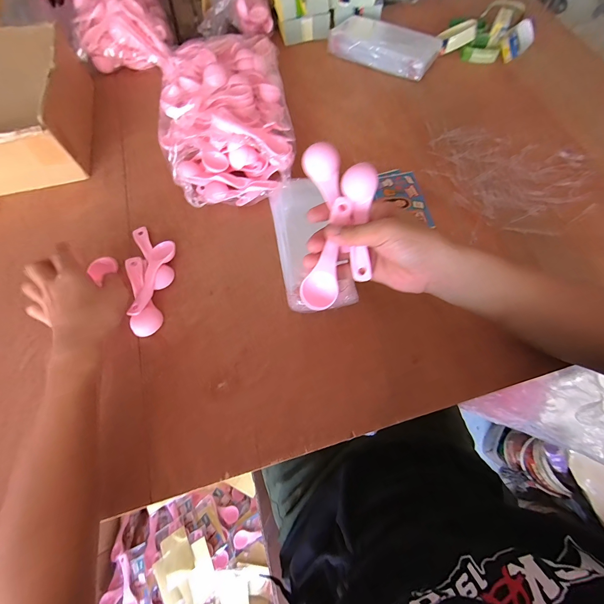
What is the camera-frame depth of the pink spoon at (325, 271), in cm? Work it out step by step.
Edge pixels: (350, 203), (310, 308)
Actual span parallel to the image plane ≈ 11.4 cm
Apparent span = √((350 - 310)² + (308 - 203)²) = 112 px
Focal length ≈ 300 px
Depth = focal length · actual span / apparent span = 300 · 11.4 / 112 = 30.5 cm
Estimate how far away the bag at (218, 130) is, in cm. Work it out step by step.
Edge pixels: (226, 34), (226, 203)
Actual span parallel to the image plane ≈ 27.1 cm
Apparent span = 203 - 34 = 169 px
Depth = focal length · actual span / apparent span = 300 · 27.1 / 169 = 48.1 cm
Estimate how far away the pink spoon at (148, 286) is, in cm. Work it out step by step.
Edge pixels: (168, 240), (128, 315)
Actual span parallel to the image plane ≈ 11.3 cm
Apparent span = √((168 - 128)² + (315 - 240)²) = 85 px
Depth = focal length · actual span / apparent span = 300 · 11.3 / 85 = 39.9 cm
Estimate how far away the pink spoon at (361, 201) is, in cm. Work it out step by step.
Edge pixels: (360, 163), (360, 282)
Actual span parallel to the image plane ≈ 12.2 cm
Apparent span = 282 - 163 = 119 px
Depth = focal length · actual span / apparent span = 300 · 12.2 / 119 = 30.8 cm
